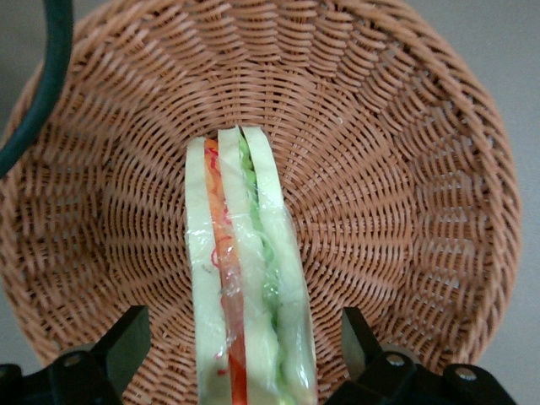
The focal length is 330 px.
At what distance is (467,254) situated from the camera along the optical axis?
189mm

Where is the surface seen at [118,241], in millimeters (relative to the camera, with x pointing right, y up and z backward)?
(-107, -24, -226)

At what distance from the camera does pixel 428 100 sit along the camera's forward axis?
176 mm

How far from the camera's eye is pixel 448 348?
0.193m

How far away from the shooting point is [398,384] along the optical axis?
9.4 cm

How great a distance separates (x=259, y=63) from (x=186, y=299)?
0.544ft

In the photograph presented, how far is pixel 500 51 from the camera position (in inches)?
8.40

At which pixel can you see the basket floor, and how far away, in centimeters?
(380, 169), 21.2 centimeters

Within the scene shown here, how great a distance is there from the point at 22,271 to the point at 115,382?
123 millimetres

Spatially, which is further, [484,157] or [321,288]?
[321,288]

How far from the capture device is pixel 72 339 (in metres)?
0.206

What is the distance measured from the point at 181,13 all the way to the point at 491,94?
20.2 centimetres

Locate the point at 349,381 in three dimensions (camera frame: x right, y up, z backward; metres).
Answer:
(0.021, -0.048, -0.089)

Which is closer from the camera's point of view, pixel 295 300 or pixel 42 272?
pixel 295 300

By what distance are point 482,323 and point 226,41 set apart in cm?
21.6

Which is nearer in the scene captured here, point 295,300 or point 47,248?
point 295,300

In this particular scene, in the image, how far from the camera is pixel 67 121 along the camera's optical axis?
0.186 meters

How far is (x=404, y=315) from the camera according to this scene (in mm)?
219
